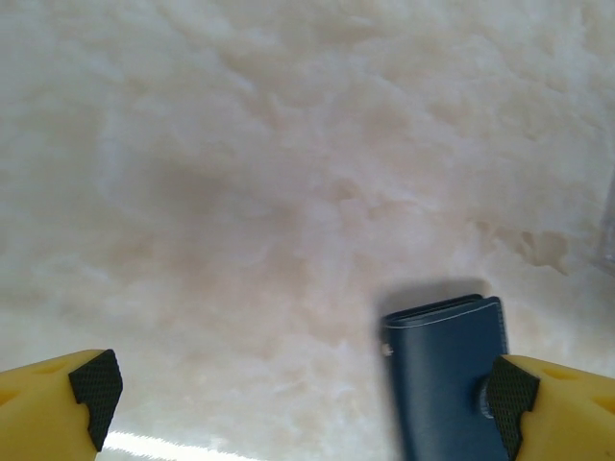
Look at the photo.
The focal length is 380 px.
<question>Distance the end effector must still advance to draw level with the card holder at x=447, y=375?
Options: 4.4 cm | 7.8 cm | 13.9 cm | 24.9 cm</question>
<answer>7.8 cm</answer>
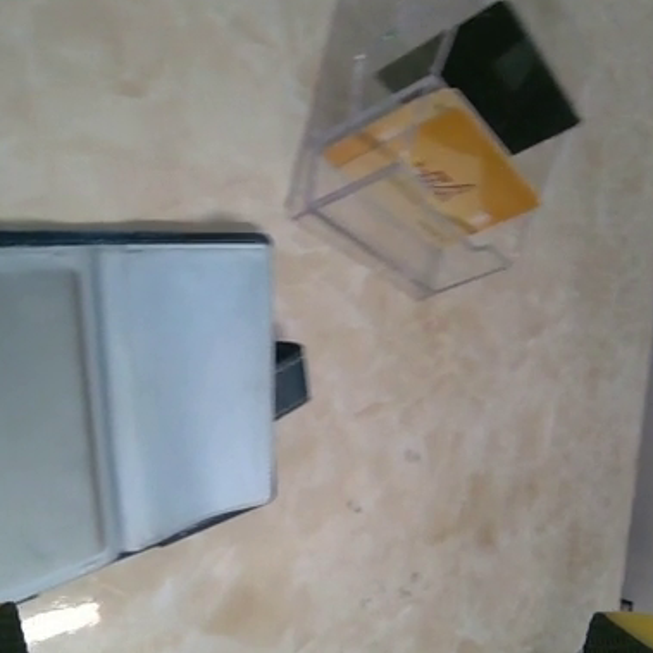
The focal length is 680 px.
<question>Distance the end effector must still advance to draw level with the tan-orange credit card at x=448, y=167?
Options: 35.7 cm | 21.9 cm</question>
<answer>21.9 cm</answer>
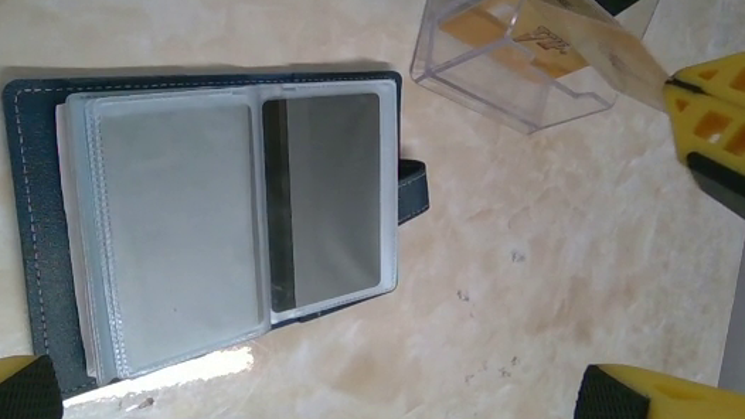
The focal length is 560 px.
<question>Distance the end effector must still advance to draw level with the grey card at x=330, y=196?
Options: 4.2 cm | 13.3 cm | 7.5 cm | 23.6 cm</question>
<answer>13.3 cm</answer>
